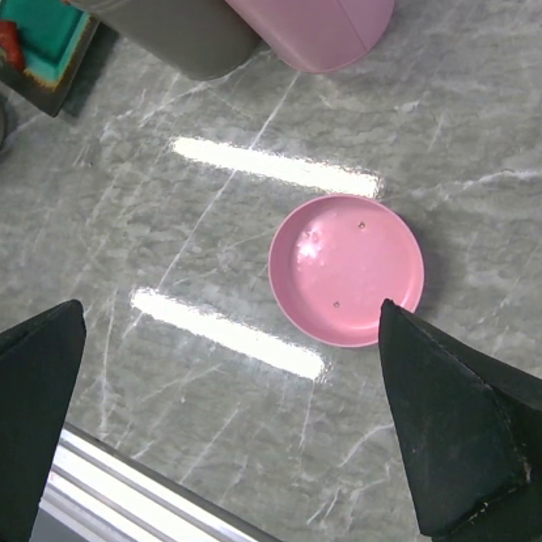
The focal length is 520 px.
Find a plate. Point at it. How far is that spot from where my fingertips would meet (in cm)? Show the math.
Where the fingertips would meet: at (228, 314), depth: about 14.9 cm
Plate: at (346, 255), depth: about 38.6 cm
Forward = object depth - fingertip depth = 38.6 - 14.9 = 23.7 cm
Right of the fingertips: about 8.0 cm
Down from the fingertips: about -1.4 cm
Total distance = sqrt(forward^2 + right^2 + down^2) = sqrt(23.7^2 + 8.0^2 + (-1.4)^2) = 25.1 cm
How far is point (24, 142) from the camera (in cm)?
55.7
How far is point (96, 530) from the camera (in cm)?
49.1
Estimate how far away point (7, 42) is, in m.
0.534
